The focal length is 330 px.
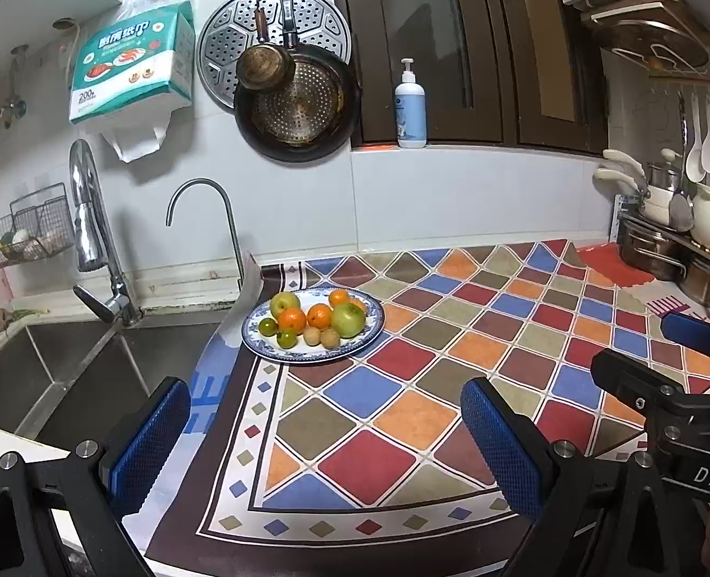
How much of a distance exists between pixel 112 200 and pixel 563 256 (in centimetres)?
103.6

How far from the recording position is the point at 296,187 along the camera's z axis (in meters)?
0.603

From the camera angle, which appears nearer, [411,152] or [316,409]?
[316,409]

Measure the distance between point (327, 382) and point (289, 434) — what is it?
89 millimetres

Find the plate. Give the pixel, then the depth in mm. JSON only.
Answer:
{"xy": [372, 321], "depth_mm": 491}

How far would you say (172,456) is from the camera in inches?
10.92

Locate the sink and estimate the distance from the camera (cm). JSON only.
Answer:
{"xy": [61, 372], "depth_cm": 41.4}

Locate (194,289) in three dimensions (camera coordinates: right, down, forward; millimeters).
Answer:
(-342, 2, 644)

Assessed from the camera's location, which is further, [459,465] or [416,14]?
[416,14]

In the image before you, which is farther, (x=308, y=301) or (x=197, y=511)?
(x=308, y=301)

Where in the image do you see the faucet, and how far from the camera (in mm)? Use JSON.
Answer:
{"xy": [88, 222], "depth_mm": 318}

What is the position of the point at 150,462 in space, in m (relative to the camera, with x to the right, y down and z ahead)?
(-0.056, 0.049, 0.069)

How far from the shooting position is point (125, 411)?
0.353 metres

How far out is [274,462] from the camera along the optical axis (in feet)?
0.920

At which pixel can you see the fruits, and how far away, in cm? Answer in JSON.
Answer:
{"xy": [313, 321], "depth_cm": 47.2}

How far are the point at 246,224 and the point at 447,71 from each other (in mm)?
557

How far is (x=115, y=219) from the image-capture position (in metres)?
0.573

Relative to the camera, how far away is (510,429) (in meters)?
0.080

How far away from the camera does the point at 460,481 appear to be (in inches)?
9.77

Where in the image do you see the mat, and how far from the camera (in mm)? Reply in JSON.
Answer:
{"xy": [382, 404], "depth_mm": 351}

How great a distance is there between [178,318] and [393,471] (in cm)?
51.1

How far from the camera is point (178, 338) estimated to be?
0.525 metres
